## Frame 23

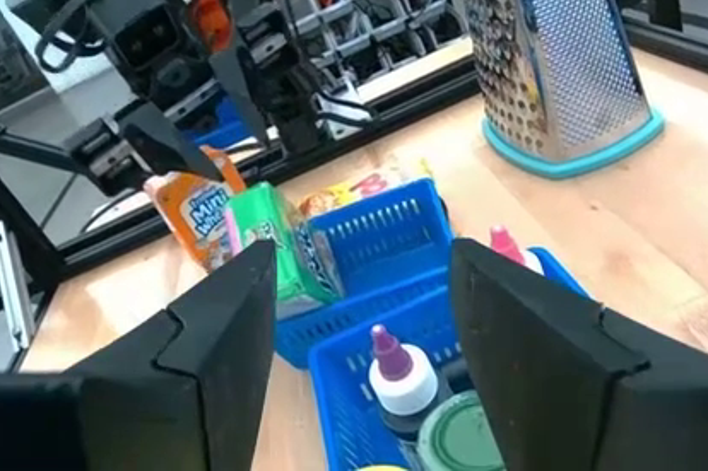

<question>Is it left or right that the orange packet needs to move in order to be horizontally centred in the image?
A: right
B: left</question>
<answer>A: right</answer>
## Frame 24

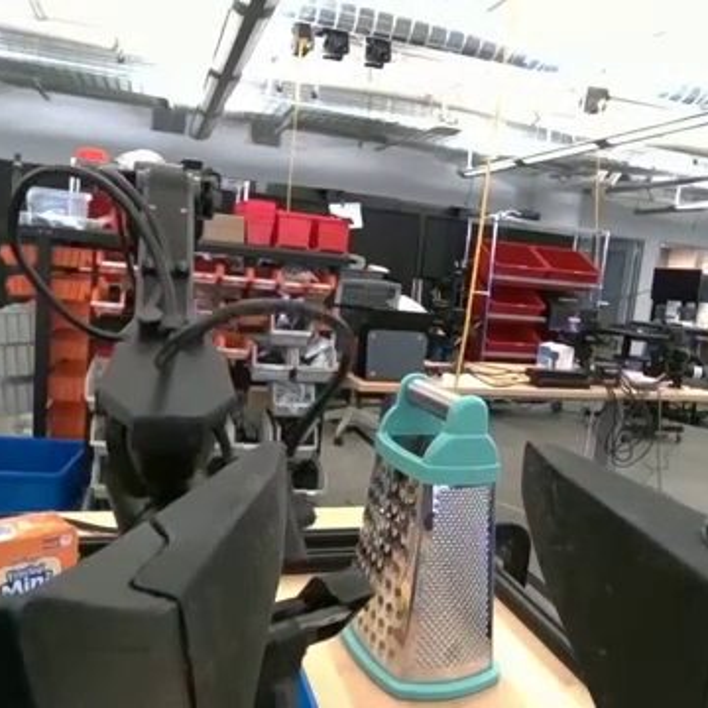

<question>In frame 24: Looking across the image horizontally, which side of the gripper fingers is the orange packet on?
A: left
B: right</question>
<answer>A: left</answer>
